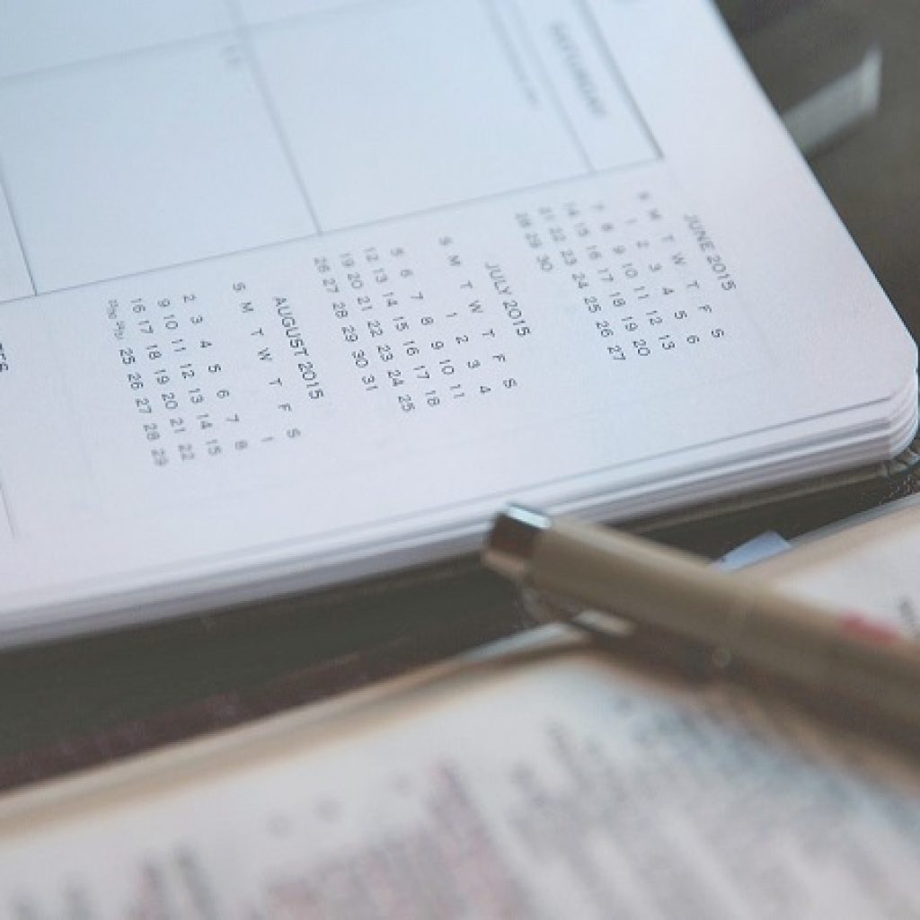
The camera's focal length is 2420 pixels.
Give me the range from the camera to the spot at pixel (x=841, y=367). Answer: Around 368 millimeters
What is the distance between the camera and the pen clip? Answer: Around 337 millimeters
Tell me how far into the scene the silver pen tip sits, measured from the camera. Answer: Around 336 millimeters
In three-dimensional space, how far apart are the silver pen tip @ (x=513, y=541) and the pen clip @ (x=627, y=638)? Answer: Around 21 millimeters
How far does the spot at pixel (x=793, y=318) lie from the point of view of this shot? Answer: Around 375 millimeters
